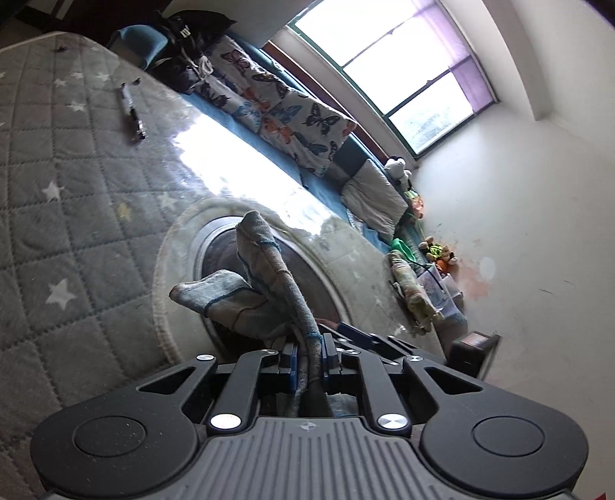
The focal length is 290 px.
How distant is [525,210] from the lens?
1809mm

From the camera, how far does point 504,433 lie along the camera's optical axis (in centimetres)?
4.6

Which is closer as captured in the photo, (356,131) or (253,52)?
(253,52)

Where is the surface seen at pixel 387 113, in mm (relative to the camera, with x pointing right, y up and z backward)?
(795, 1629, -2568)

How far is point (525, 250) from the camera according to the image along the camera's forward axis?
1714 millimetres

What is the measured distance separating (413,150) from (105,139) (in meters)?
3.227

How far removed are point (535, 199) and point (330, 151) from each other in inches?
68.09

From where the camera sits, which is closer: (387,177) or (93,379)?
(93,379)

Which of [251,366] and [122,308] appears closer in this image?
[251,366]

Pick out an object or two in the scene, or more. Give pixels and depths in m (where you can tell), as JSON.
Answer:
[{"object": "towel", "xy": [265, 277]}, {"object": "round dark plate", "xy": [308, 269], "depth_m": 0.432}]

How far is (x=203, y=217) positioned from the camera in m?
0.312

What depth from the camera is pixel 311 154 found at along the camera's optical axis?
71.58 inches

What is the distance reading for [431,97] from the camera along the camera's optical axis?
2436mm

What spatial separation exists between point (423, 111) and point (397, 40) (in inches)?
33.55

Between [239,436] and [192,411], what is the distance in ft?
0.068

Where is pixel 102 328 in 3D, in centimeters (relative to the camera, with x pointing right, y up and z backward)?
(-14.6, -4.1, -15.8)

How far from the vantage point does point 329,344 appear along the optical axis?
12.4 centimetres

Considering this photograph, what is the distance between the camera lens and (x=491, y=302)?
178.3 cm
